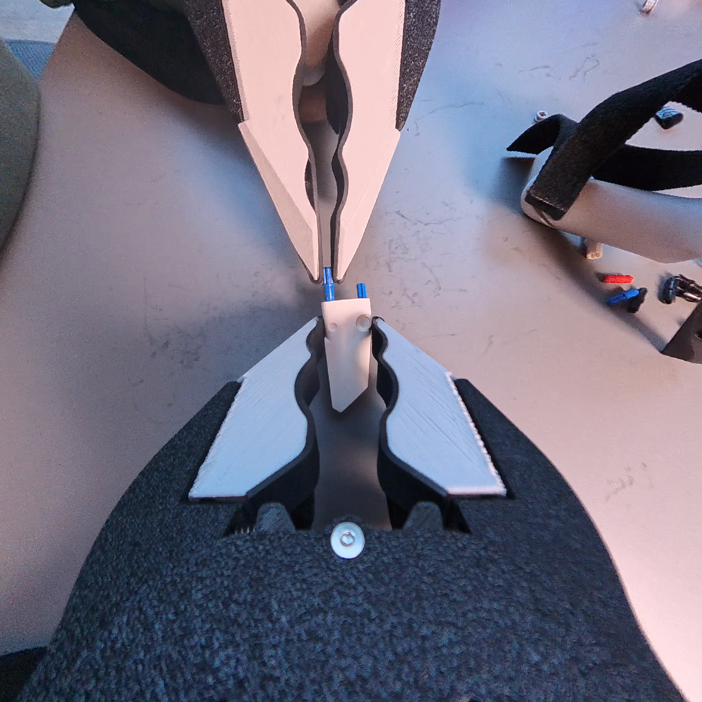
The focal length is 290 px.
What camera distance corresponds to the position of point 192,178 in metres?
0.192

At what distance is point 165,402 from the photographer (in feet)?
0.501

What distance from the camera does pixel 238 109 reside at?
0.107 metres

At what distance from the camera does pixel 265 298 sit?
170mm

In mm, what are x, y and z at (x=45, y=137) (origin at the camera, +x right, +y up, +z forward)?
(-207, 144, 199)

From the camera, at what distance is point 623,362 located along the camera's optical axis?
6.38 inches

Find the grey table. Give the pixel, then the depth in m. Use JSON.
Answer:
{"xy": [494, 380], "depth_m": 0.159}

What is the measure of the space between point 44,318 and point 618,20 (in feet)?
1.548

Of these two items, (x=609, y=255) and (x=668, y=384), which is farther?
(x=609, y=255)

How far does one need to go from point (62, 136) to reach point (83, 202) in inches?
2.37

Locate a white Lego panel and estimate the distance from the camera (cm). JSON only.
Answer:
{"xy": [346, 365], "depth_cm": 14.5}

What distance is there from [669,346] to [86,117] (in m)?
0.392

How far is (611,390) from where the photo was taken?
0.517 ft

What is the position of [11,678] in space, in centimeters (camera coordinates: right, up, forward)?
(-12.7, -12.3, 11.0)

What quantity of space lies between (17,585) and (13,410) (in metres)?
0.079

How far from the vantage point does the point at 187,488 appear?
6.4 centimetres

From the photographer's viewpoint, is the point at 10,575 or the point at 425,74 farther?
the point at 425,74

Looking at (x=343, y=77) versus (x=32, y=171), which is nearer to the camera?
(x=343, y=77)

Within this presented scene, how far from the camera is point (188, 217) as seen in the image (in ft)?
0.604
